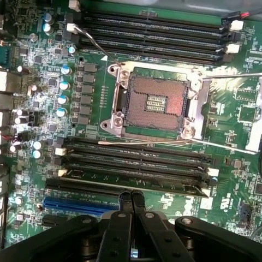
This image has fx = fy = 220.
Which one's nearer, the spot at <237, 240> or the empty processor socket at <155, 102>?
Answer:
The spot at <237, 240>
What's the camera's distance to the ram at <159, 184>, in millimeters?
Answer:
About 211mm
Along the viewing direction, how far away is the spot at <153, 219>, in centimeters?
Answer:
About 10.5cm
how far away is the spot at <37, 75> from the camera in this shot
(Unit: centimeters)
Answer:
About 21.1cm
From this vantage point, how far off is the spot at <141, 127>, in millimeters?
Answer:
About 218mm
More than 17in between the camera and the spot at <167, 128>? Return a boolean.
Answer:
False
